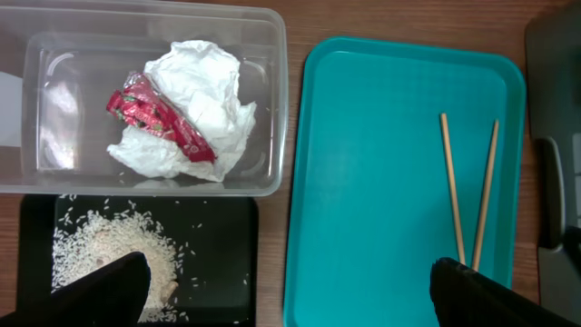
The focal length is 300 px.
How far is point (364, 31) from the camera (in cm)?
40.1
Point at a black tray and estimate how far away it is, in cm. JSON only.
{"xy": [222, 242], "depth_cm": 38.2}
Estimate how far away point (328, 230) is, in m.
0.392
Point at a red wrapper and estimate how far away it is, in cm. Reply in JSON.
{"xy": [136, 105], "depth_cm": 34.0}
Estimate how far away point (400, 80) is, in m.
0.402
